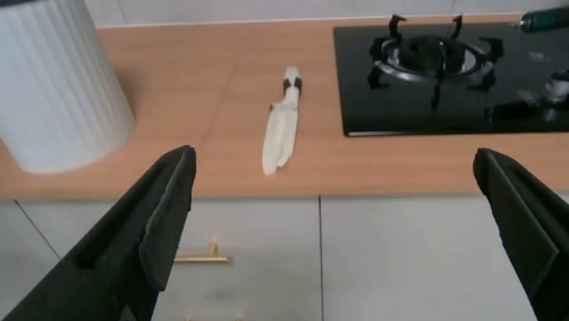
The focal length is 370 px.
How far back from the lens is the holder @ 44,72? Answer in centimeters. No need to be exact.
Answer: 43 centimeters
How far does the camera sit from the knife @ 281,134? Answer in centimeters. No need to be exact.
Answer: 50 centimeters
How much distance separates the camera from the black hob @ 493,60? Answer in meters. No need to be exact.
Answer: 0.65 meters
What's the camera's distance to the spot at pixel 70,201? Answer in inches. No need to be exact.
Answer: 20 inches
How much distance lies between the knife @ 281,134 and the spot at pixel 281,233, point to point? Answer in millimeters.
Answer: 154 millimeters
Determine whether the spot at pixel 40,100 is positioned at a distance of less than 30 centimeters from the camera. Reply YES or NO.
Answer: NO
